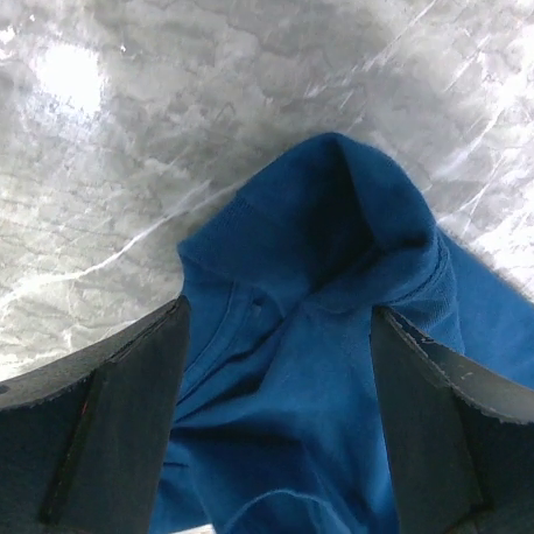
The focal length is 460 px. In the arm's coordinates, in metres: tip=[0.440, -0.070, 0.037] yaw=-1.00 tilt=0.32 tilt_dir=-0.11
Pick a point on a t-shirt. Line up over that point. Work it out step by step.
T-shirt: at (323, 243)
Going straight down, the gripper lands at: (267, 265)
Error right in the image ~ 0.021 m
Error up in the image ~ 0.008 m
Image right, in the arm's axes = (cos(yaw), sin(yaw)) = (cos(-1.00), sin(-1.00)) = (0.540, -0.841)
Image up, in the arm's axes = (-sin(yaw), cos(yaw)) = (0.841, 0.540)
Move = error right * image right + error up * image up = 0.021 * (0.540, -0.841) + 0.008 * (0.841, 0.540) = (0.018, -0.013) m
Goal = tip + move = (0.440, -0.070) + (0.018, -0.013) = (0.458, -0.083) m
Distance to move = sqrt(0.018**2 + (-0.013)**2) = 0.022 m
Lined up before moving (within 0.02 m)? 0.022 >= 0.02, so no
